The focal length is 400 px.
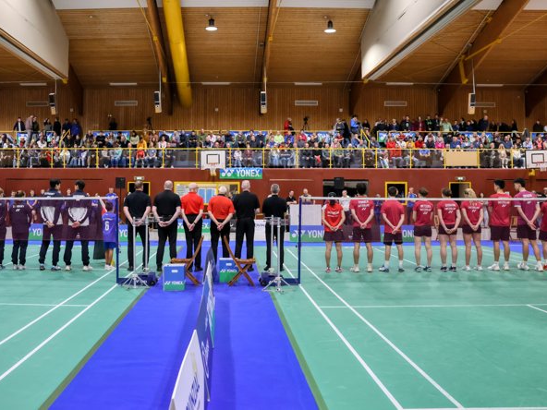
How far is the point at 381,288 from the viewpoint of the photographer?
8525mm

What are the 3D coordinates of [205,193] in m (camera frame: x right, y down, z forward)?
(-3.59, -0.61, 20.67)

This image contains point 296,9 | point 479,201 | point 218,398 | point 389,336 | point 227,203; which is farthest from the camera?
point 296,9

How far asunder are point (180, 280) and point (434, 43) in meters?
21.9

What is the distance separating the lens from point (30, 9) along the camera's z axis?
680 inches

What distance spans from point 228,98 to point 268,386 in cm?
2543

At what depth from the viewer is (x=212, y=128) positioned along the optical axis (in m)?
27.3

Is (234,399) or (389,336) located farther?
(389,336)

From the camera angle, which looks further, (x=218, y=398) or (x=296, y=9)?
(x=296, y=9)

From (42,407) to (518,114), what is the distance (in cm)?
3314

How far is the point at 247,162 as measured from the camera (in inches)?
823

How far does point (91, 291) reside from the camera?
7635 mm

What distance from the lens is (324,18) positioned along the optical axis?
21994 mm

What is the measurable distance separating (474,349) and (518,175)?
19794 mm

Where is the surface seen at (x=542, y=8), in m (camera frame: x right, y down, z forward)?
(13.47, -9.90, 21.47)

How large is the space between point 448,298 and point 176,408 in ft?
23.4

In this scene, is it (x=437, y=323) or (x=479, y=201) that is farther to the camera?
(x=479, y=201)

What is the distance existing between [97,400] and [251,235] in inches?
231

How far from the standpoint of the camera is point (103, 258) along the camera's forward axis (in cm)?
1146

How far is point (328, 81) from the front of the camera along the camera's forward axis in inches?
1076

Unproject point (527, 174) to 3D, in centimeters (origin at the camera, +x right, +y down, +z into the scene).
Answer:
(1318, -162, 2225)

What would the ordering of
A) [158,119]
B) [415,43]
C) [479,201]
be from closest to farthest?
[479,201]
[415,43]
[158,119]

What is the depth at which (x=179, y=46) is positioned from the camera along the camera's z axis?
68.6 feet
